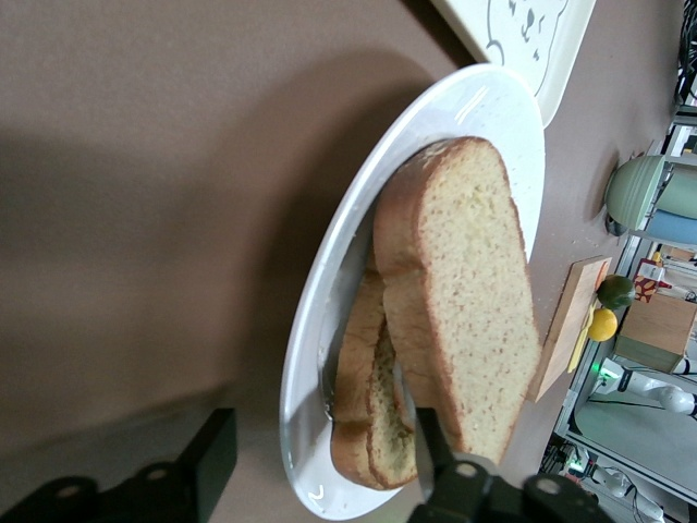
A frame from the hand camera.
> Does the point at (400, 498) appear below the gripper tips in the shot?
Yes
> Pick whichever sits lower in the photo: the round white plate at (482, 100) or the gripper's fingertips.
The gripper's fingertips
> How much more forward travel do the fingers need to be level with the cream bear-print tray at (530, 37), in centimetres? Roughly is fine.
Roughly 11 cm
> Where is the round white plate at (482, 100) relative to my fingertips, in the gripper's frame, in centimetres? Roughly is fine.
Right: 7 cm, up: 13 cm, forward: 2 cm
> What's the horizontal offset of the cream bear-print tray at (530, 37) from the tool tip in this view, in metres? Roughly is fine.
Right: 0.12 m
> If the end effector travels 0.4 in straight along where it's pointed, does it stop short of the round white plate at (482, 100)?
Yes
